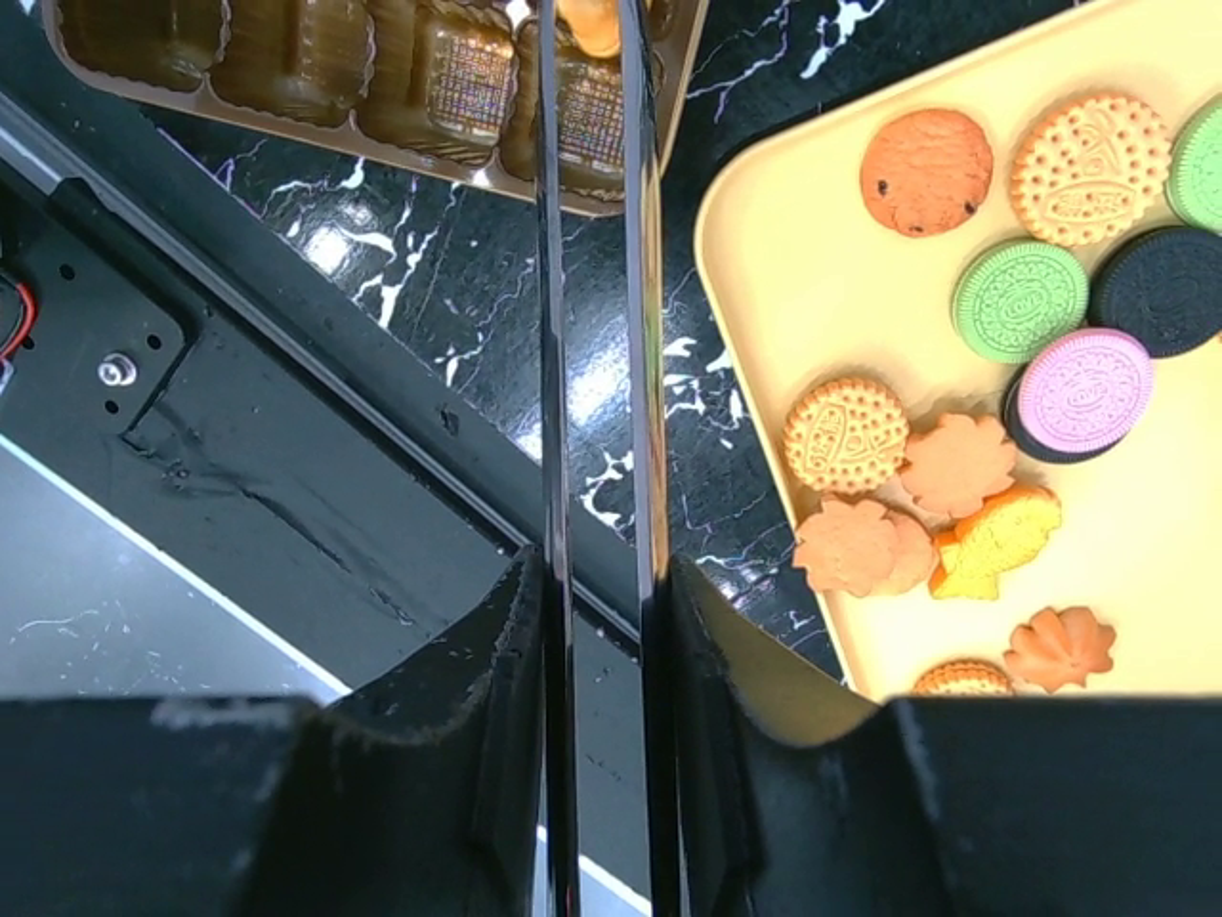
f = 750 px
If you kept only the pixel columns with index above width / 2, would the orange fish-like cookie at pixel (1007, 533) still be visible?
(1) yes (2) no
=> 1
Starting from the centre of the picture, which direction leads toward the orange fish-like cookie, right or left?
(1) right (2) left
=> 1
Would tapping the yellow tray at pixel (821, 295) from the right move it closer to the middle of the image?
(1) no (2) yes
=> 2
